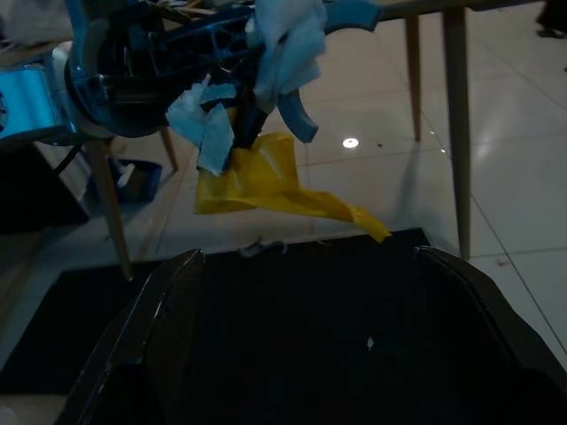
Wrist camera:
(1) Can you see the yellow wrapper? Reply YES or NO.
Solution: YES
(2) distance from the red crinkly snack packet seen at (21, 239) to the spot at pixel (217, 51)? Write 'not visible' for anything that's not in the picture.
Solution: not visible
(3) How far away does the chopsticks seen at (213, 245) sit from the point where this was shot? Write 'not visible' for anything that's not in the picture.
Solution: not visible
